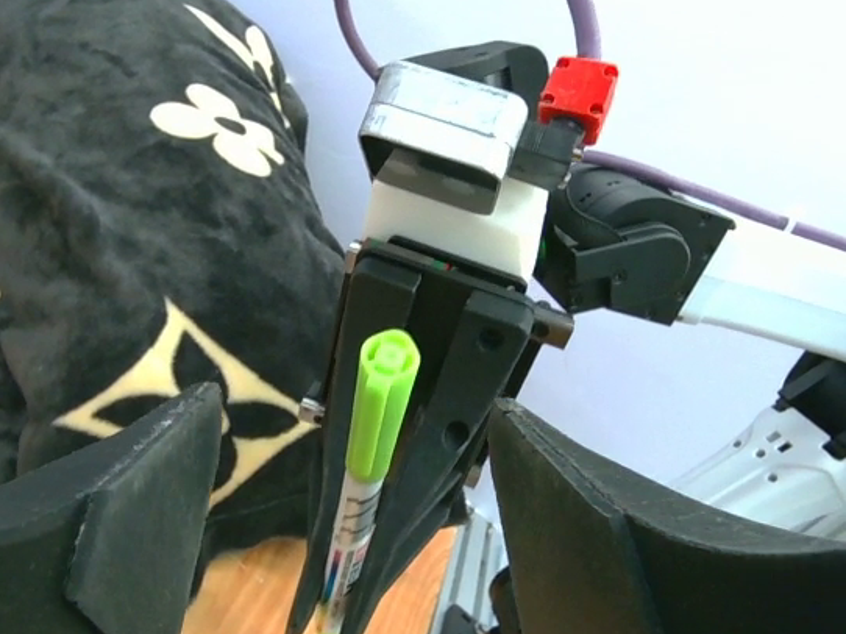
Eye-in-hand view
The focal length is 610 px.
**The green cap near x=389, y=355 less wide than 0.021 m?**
Yes

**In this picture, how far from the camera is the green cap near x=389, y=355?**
Roughly 12.7 cm

